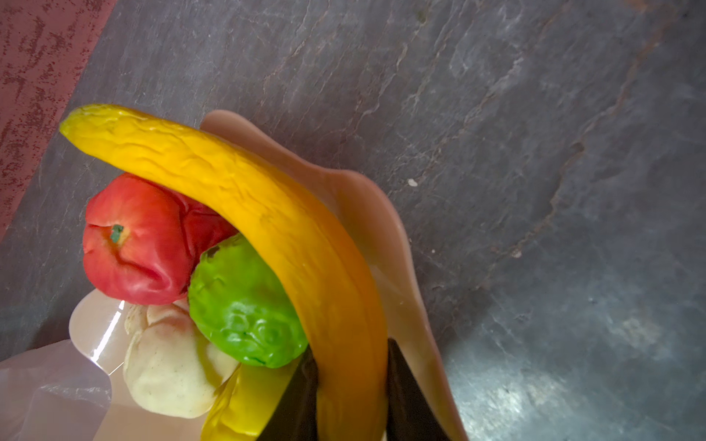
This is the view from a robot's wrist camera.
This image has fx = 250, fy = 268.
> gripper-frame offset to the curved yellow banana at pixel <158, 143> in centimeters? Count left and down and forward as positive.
[7.0, -6.8, 3.4]
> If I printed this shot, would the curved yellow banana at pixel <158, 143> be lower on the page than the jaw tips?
no
